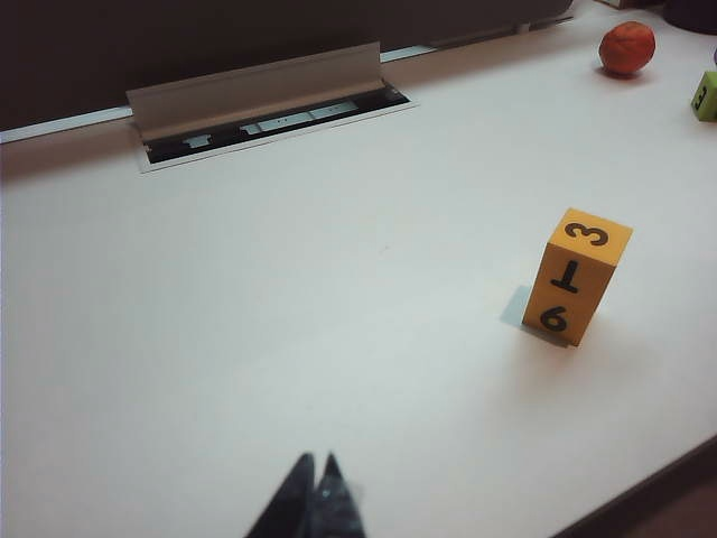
Input: Quick one: depth of pixel (x=226, y=54) in centimeters?
Output: ~74.9 centimetres.
Input: Camera-wise, pixel (x=461, y=374) or pixel (x=388, y=470), which is closer?
Output: Pixel (x=388, y=470).
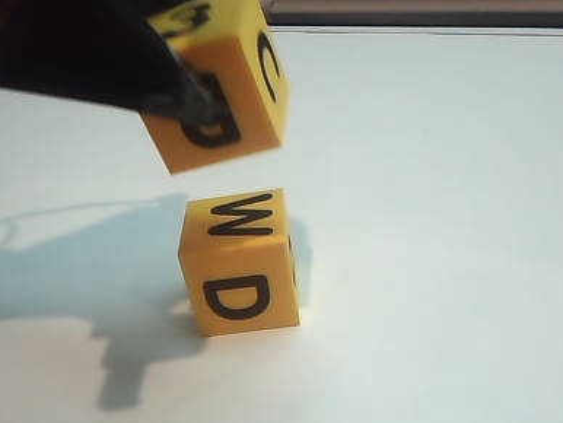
Input: Quick one: depth of pixel (x=454, y=9) in centimeters?
Output: ~72.0 centimetres.
Input: Camera-wise, pixel (x=172, y=299) or pixel (x=209, y=132), which is closer?
Output: Pixel (x=209, y=132).
